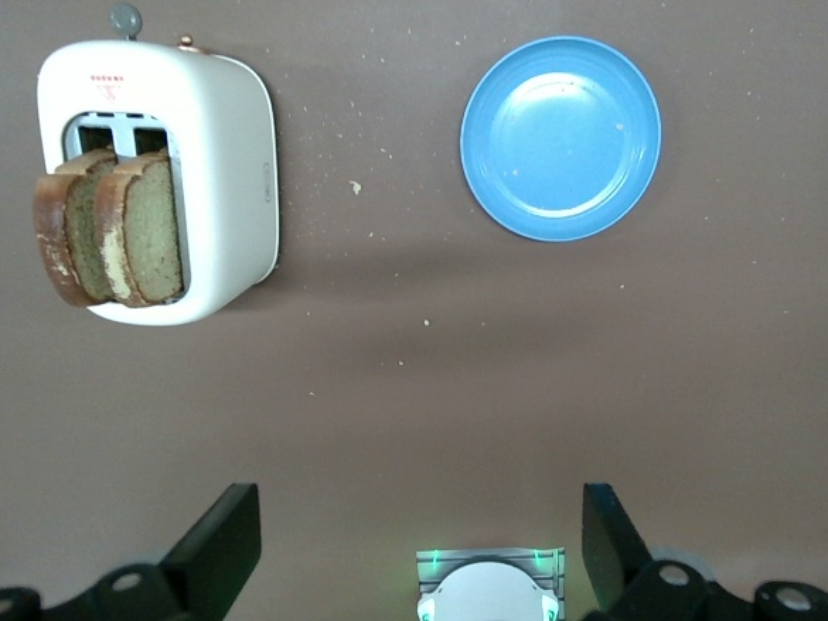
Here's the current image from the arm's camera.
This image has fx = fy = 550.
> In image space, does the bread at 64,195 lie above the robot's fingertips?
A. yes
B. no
A.
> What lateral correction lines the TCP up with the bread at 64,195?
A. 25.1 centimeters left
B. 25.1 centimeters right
A.
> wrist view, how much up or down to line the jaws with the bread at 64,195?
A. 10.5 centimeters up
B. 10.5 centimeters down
A.
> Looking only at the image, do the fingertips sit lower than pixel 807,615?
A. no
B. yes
A.
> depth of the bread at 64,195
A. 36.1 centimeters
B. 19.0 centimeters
A.
